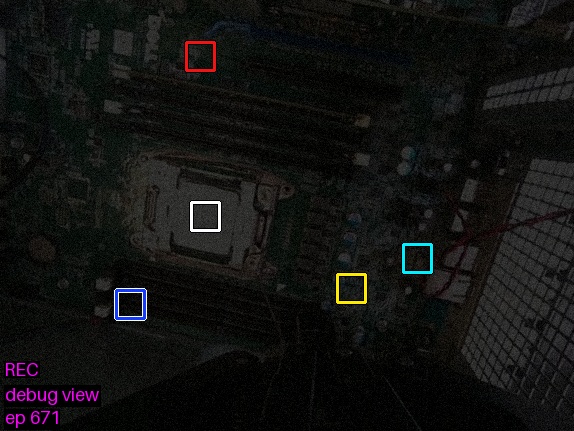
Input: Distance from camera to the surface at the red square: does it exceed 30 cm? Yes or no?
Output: No
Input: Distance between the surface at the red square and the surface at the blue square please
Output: Approximately 17.4 cm
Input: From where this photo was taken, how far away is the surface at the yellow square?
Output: Approximately 23.8 cm
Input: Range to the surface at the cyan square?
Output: Approximately 22.8 cm
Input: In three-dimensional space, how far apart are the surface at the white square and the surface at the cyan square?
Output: Approximately 14.0 cm
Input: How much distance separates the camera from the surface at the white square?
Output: Approximately 22.7 cm
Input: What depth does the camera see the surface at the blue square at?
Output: Approximately 25.1 cm
